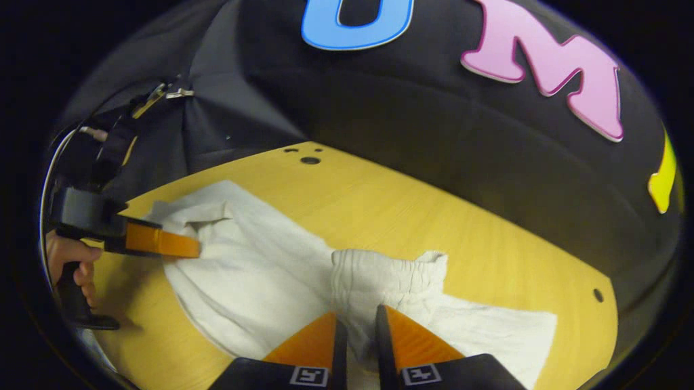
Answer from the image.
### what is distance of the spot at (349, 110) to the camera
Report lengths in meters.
0.55

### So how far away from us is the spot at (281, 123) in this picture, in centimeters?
71

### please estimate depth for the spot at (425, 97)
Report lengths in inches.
16

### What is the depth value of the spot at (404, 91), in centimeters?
43

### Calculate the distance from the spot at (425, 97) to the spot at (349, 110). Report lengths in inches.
8

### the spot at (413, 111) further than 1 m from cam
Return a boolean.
false

